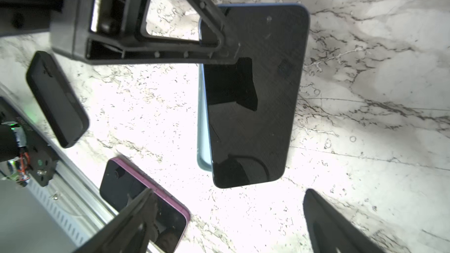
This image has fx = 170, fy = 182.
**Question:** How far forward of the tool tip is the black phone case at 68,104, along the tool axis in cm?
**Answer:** 17.7 centimetres

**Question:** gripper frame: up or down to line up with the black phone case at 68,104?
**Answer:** down

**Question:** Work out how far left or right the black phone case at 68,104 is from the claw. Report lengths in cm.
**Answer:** 25.6 centimetres left

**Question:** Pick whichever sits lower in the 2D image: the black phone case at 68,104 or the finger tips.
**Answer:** the finger tips

